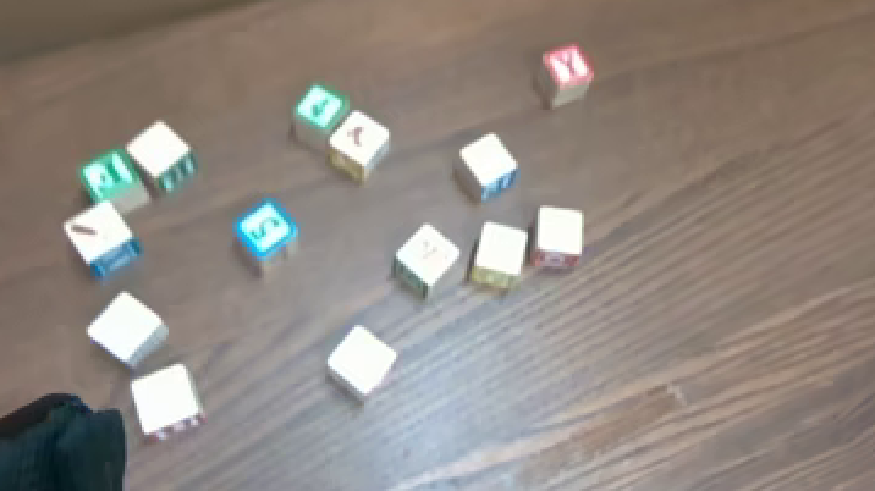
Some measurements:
will need to grip the cube located at [169, 406], how wide is it
Measure in m. Just the number.
Answer:
0.032
